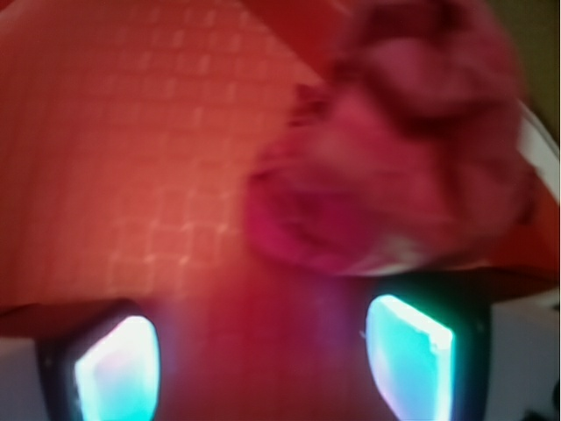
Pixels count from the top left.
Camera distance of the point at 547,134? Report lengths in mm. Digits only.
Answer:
87
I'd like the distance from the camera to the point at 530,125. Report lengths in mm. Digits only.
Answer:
88
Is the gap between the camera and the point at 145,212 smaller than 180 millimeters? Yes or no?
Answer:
Yes.
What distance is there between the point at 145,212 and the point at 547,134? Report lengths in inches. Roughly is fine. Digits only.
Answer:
5
